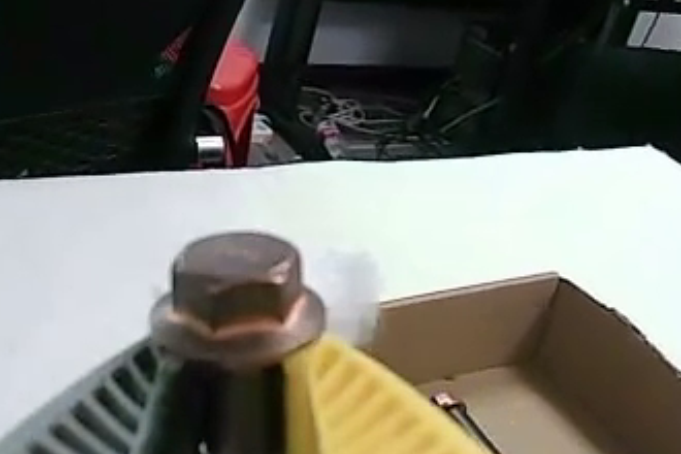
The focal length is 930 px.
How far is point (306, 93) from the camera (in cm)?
282.2
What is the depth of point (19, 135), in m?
0.825
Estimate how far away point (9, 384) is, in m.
0.392
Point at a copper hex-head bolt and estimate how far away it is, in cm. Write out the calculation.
Location: (236, 308)
Opposite edges: (238, 234), (238, 368)
Size in pixels = 368 - 234 = 134 px
Physical size ~ 1.6 cm
Depth = focal length * physical size / size in pixels = 930 * 1.6 / 134 = 11.1 cm
